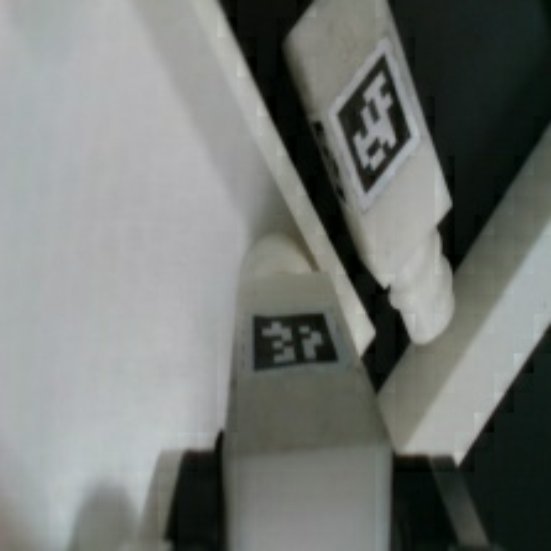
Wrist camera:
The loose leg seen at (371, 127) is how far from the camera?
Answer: 14 centimeters
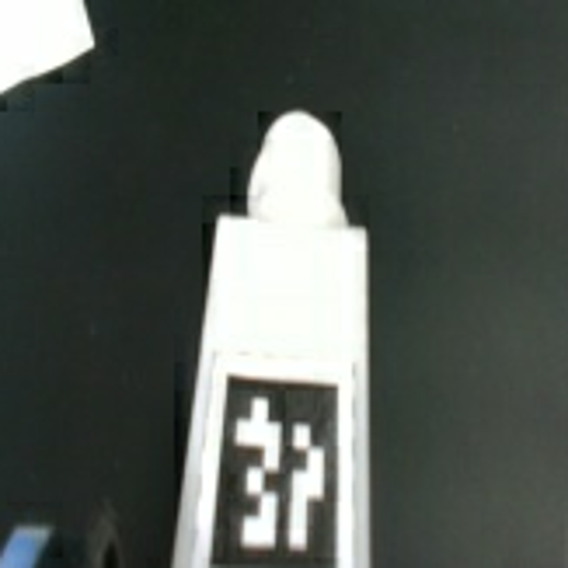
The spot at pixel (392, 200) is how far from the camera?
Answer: 15 centimeters
